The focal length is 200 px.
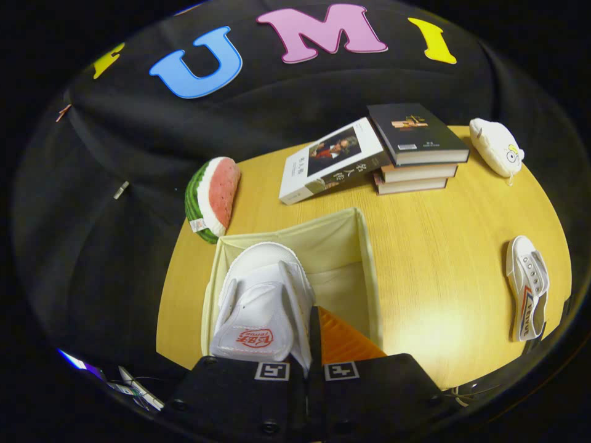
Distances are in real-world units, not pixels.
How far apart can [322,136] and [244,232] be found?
0.475 metres

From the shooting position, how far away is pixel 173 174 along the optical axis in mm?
731

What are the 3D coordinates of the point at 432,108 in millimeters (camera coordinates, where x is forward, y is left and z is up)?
(516, -508, 506)

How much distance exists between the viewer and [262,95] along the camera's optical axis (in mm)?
529

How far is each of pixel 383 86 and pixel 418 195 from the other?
0.466 metres

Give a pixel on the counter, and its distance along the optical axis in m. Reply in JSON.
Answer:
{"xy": [449, 246], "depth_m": 0.297}

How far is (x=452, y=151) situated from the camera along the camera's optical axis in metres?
0.278

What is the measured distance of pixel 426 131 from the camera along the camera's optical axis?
1.063ft

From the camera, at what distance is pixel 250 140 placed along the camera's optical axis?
0.675 meters

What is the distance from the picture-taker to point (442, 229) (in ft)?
1.051

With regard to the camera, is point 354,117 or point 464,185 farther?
point 354,117

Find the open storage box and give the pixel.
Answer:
(366,264)

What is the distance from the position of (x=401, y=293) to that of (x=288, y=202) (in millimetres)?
342

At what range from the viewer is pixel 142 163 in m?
0.632

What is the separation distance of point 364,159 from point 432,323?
14.25 inches

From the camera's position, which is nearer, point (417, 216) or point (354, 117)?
point (417, 216)

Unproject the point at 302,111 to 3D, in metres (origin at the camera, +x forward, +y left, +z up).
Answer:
(0.587, -0.018, 0.425)

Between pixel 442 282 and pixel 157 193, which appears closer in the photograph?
pixel 442 282

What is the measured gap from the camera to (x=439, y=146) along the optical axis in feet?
0.944
